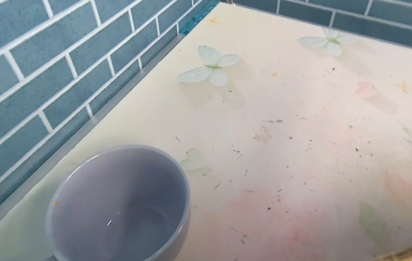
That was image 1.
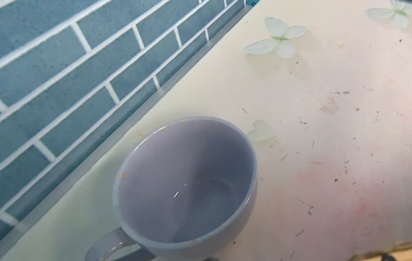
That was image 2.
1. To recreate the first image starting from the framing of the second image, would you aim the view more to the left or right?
Right
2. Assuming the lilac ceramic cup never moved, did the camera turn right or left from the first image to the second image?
Left
